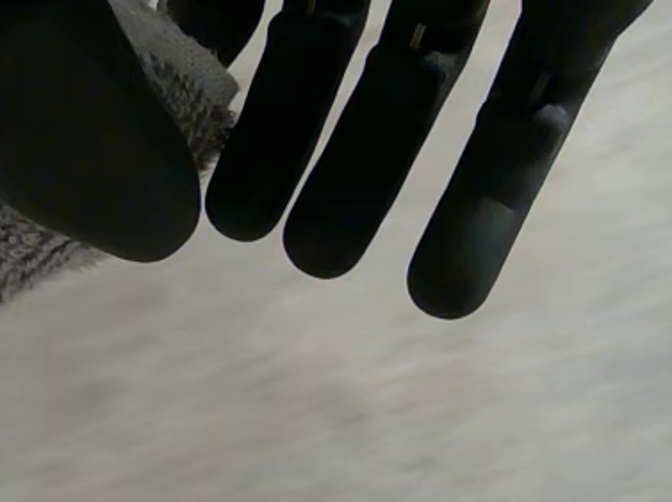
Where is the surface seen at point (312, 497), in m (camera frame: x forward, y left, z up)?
(0.531, 0.018, -0.189)

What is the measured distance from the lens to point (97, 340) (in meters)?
0.525

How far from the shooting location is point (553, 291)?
0.672 metres

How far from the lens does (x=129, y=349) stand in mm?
531

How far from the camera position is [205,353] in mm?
549

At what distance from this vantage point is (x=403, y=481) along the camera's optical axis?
1.831 ft

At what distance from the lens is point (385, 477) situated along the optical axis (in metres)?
0.555

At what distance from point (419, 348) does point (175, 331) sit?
8.17 inches

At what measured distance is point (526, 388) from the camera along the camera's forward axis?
2.049 ft

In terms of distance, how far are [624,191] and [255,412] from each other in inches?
17.40

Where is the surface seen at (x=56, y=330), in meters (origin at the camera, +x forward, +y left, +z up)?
(0.518, 0.216, -0.061)

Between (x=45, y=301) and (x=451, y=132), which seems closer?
(x=45, y=301)

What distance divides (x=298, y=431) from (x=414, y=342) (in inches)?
5.10

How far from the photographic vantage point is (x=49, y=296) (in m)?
0.528

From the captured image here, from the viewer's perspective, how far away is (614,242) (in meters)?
0.717

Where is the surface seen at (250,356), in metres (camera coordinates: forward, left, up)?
(0.559, 0.069, -0.085)

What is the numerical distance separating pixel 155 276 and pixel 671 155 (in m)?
0.550

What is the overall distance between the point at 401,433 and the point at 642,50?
1.710 feet

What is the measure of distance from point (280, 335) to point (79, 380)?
0.540ft

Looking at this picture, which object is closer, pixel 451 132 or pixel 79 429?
pixel 79 429

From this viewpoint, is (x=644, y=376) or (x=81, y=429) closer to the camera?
(x=81, y=429)
